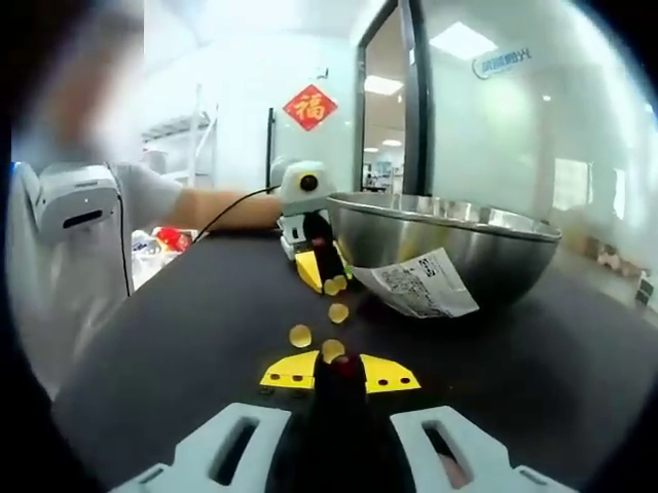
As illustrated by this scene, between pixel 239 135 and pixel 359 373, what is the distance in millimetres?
2056

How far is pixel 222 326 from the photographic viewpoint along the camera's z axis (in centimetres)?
14.2

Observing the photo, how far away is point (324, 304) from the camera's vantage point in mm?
186

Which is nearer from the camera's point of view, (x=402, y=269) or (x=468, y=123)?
(x=402, y=269)

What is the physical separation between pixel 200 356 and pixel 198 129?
218.0cm

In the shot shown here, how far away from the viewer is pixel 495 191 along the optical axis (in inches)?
19.38

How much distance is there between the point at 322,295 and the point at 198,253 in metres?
0.224

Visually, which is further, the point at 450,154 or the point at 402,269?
the point at 450,154

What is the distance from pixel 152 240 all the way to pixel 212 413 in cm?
211.1

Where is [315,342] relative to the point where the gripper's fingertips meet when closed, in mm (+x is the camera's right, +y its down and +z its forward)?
(-27, 7, 10)

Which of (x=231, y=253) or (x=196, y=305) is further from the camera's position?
(x=231, y=253)

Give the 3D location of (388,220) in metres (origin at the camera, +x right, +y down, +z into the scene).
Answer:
(0.023, -0.014, 0.098)

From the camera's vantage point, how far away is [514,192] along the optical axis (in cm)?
42.1

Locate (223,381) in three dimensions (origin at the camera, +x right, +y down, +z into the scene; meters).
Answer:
(-0.064, 0.073, 0.093)

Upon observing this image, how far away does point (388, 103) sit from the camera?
157.0 centimetres

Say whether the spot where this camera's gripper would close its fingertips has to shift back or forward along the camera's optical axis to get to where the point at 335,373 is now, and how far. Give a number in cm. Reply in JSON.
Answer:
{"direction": "back", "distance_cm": 2.5}

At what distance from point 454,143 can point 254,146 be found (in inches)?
63.35

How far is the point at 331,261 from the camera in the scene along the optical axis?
0.765 feet

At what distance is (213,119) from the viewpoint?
4.916 ft

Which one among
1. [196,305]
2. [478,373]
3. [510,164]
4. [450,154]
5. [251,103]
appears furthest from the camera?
[251,103]

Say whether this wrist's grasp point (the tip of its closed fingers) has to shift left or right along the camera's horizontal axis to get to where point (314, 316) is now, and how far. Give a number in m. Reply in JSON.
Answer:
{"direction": "left", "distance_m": 0.030}

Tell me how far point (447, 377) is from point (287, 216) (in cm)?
26.6

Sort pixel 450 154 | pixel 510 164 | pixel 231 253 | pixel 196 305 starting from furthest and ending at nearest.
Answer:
pixel 450 154 > pixel 510 164 > pixel 231 253 > pixel 196 305

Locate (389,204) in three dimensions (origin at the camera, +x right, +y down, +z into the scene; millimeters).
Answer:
(56, -50, 227)

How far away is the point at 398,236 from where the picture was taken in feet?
0.324

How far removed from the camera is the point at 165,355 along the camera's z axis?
0.098 metres

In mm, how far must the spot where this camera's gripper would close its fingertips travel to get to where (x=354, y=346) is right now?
12
